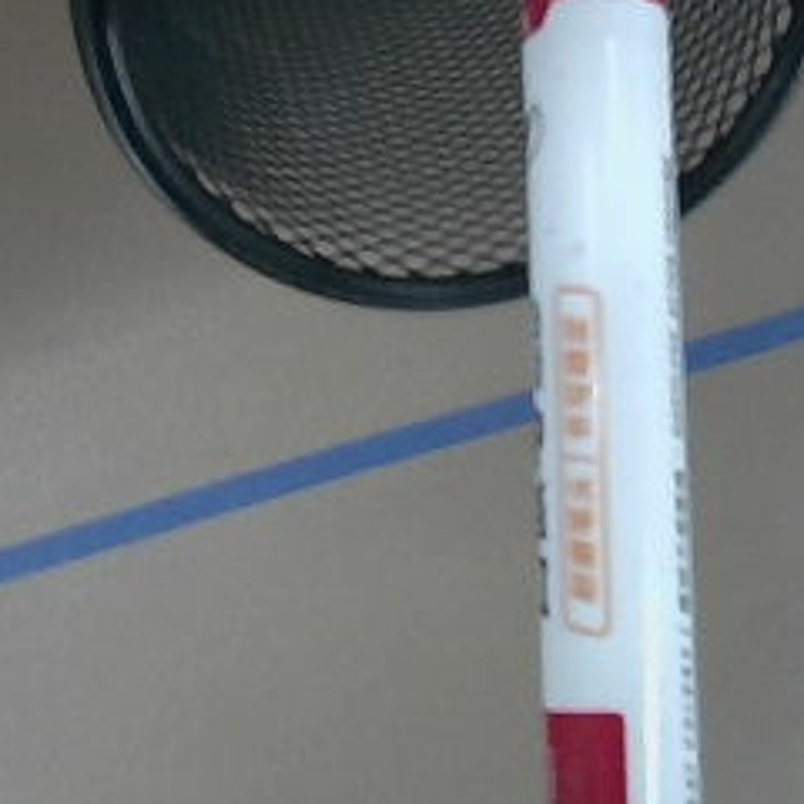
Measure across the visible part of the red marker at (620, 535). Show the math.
Actual size ≈ 1.3 cm
Edge pixels: (544, 538), (685, 533)
Size in pixels = √((685 - 544)² + (538 - 533)²) = 141 px
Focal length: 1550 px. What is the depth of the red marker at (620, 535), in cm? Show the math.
Depth = focal length · actual size / size in pixels = 1550 · 1.3 / 141 = 14.3 cm
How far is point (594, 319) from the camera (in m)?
0.14
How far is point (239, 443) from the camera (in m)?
0.36
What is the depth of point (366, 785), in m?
0.45
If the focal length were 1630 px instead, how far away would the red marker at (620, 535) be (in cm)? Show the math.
Depth = focal length · actual size / size in pixels = 1630 · 1.3 / 141 = 15.0 cm
